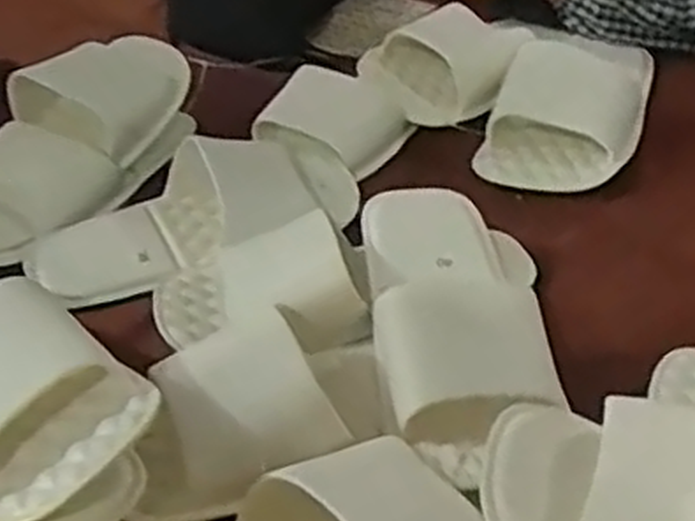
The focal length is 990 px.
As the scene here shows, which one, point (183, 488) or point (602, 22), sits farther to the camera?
point (602, 22)

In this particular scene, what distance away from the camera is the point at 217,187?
2.324 feet

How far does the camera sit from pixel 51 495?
17.25 inches

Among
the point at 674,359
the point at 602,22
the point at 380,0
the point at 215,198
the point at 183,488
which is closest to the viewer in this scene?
the point at 183,488

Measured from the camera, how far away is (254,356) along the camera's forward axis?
53.3 cm

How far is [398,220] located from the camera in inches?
24.60

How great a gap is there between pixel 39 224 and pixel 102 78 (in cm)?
17.6

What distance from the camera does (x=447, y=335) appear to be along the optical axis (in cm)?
55.8

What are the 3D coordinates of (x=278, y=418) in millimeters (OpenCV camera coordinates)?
(-34, 79, 496)

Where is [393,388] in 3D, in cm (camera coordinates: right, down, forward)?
(2.7, 7.4, 57.3)

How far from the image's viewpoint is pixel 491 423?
19.43 inches

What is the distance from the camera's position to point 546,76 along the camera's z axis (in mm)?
789

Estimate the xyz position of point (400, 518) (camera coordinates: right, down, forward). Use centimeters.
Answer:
(2.5, 12.0, 45.9)

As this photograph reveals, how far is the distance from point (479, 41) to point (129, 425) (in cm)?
51.1

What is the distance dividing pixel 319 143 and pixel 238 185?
7.9 centimetres

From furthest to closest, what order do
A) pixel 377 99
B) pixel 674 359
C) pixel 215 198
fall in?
pixel 377 99, pixel 215 198, pixel 674 359

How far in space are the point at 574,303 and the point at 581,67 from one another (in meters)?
0.263

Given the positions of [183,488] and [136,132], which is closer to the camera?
[183,488]

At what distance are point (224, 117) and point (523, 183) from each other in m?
0.265

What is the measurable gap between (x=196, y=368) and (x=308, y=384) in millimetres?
63

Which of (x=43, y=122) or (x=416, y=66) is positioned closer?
(x=43, y=122)

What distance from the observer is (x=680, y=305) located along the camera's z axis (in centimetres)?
62.7

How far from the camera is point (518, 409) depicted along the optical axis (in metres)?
0.495
